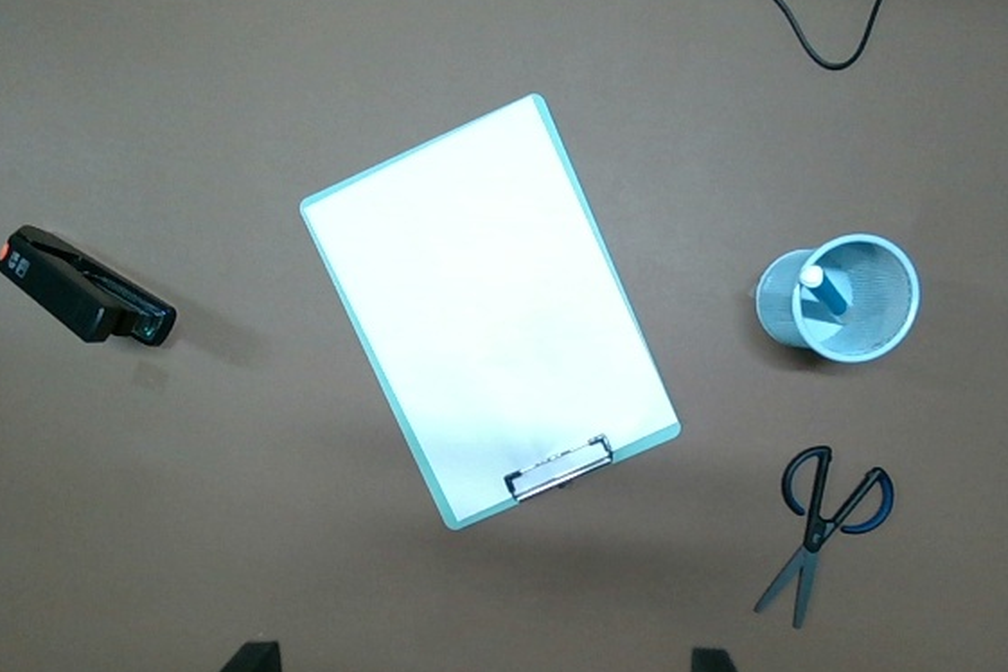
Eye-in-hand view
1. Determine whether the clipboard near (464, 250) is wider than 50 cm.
No
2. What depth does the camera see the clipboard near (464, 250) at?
About 0.584 m from the camera.
